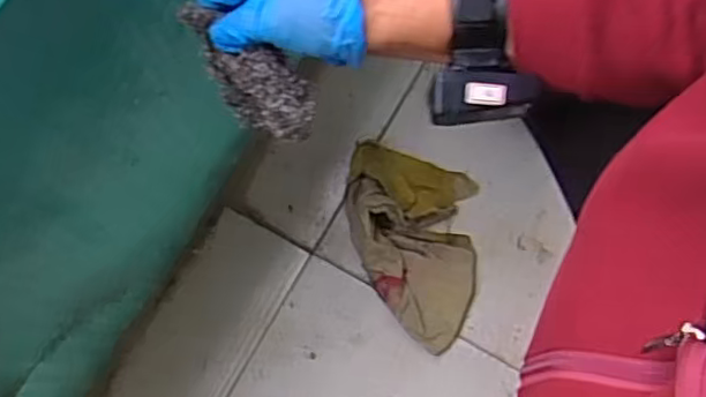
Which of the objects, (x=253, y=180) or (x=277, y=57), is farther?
(x=253, y=180)

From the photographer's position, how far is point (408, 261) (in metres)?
0.933

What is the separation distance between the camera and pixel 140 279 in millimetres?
869

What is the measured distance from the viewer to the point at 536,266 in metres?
0.964

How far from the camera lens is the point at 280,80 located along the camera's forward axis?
51.2 cm

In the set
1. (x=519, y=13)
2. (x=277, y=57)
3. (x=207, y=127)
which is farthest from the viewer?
(x=207, y=127)

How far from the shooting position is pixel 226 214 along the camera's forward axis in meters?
0.999

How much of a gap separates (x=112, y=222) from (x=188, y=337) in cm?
28.7

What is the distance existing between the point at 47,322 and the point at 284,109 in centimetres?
35.9

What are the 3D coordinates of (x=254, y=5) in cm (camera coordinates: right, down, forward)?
(-6.5, -12.8, 48.2)

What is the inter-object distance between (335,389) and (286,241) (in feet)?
0.666

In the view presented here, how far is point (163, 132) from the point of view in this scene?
2.363 feet

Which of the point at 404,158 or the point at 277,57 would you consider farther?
the point at 404,158

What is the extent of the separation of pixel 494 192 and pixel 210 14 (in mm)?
589

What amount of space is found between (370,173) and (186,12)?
50.9 centimetres

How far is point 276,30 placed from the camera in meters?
0.475

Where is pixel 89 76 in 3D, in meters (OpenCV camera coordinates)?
(-0.198, -0.092, 0.548)

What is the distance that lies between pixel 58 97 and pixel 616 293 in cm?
40.4

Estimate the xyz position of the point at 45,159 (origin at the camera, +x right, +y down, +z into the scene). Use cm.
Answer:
(-23.2, -2.9, 55.1)

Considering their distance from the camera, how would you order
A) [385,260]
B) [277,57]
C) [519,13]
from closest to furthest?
1. [519,13]
2. [277,57]
3. [385,260]

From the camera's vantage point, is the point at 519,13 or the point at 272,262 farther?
the point at 272,262

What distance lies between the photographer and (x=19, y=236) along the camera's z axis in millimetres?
571

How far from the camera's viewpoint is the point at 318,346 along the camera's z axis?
3.109 ft
